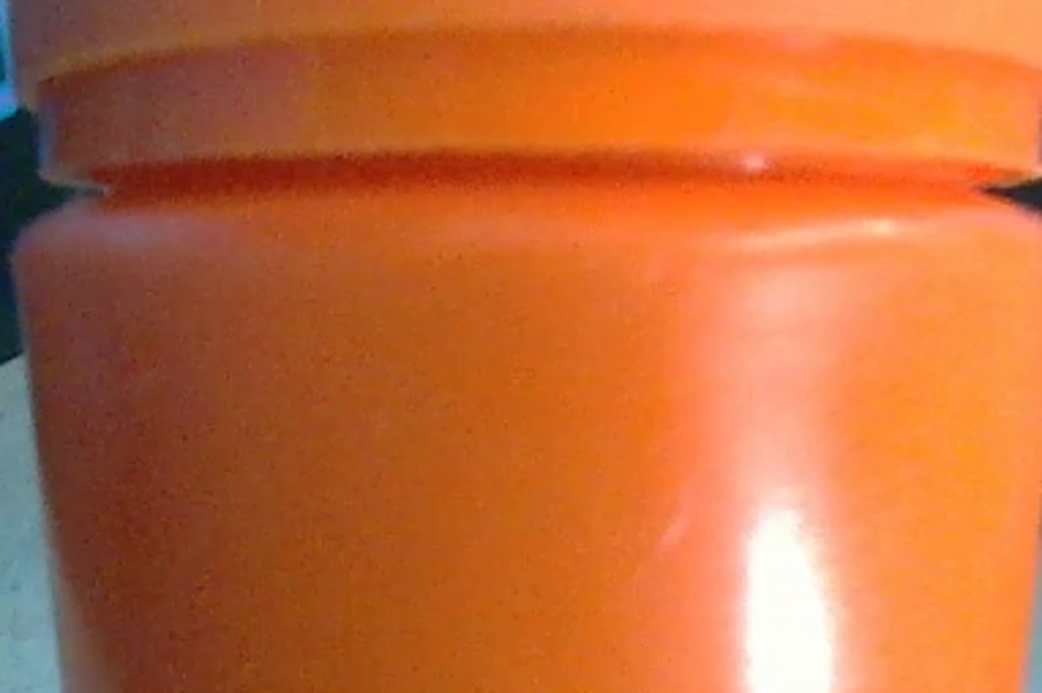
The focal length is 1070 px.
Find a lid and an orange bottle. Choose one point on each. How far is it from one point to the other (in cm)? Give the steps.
Lid: at (320, 4), depth: about 4.2 cm
Orange bottle: at (546, 345), depth: about 4.2 cm
Offset in the image plane: about 1.6 cm
Depth offset = 4.2 - 4.2 = 0.0 cm
Total distance = sqrt(offset in the image plane^2 + depth offset^2) = sqrt(1.6^2 + 0.0^2) = 1.6 cm
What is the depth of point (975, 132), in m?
0.05
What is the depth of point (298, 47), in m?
0.04
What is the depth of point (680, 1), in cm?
4.1
